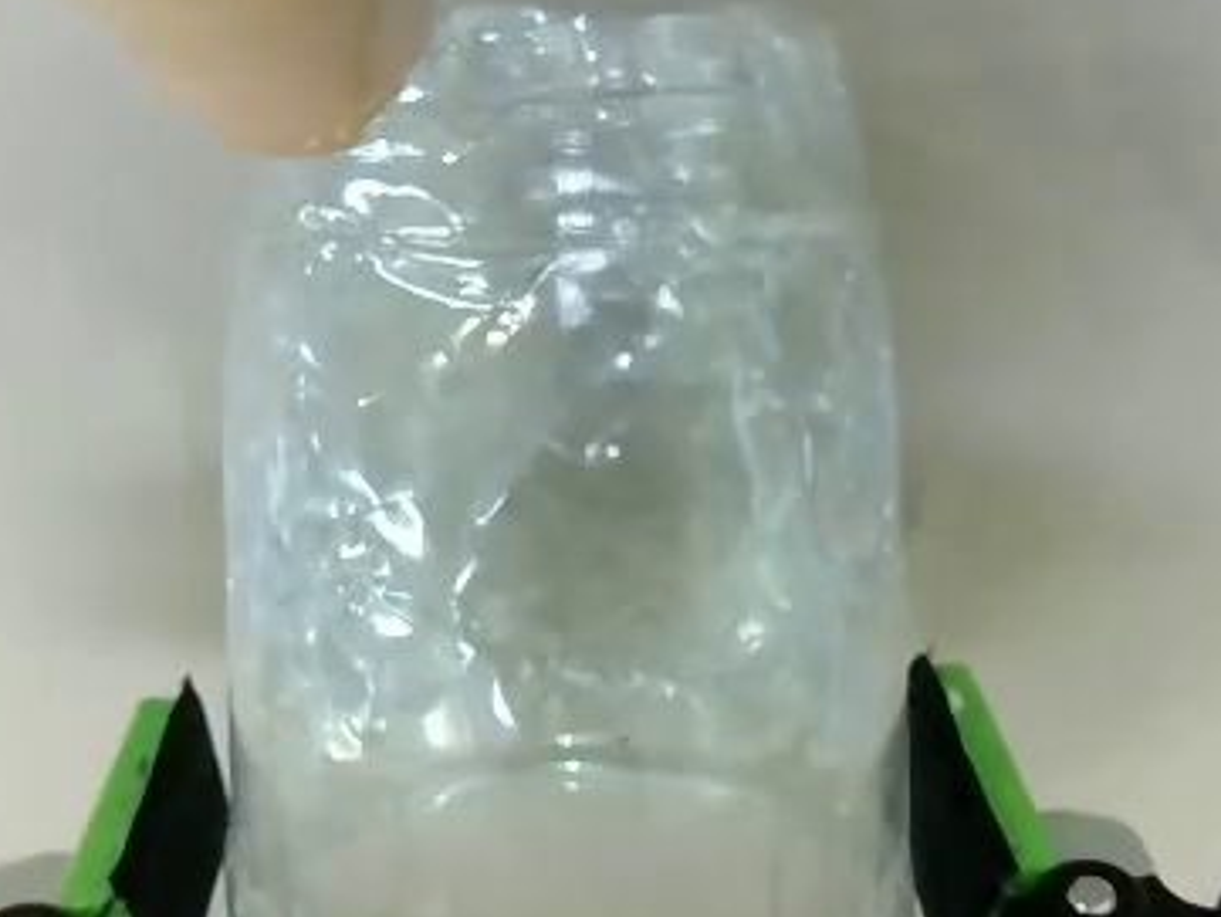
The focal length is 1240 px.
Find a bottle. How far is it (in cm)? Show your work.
Position in the image: (563, 529)
Endpoints: (225, 573), (908, 579)
Span in pixels = sqrt((908 - 225)^2 + (579 - 573)^2) = 683 px
Actual span ≈ 8.8 cm
Depth = focal length * actual span / span in pixels = 1240 * 8.8 / 683 = 16.0 cm
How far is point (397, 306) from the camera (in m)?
0.151
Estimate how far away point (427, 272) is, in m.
0.150
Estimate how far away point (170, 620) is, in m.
0.179
